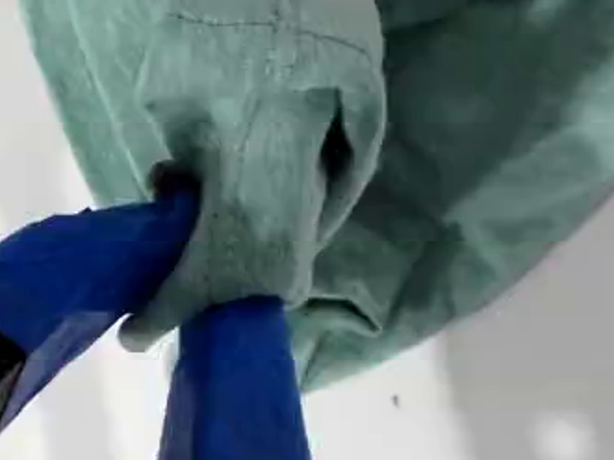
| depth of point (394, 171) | 25.2cm |
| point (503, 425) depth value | 27.0cm |
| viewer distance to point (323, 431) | 29.4cm |
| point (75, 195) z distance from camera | 33.5cm |
